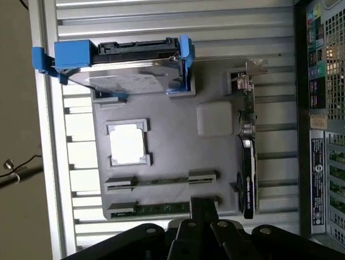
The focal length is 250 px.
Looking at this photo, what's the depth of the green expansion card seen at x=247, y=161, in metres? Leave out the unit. 0.263
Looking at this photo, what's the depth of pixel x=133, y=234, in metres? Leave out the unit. 0.098
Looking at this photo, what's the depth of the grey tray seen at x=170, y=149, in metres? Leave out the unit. 0.339
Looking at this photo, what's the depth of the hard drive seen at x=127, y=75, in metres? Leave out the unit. 0.220
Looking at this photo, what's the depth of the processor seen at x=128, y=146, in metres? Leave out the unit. 0.328
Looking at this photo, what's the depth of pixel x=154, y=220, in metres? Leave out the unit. 0.354
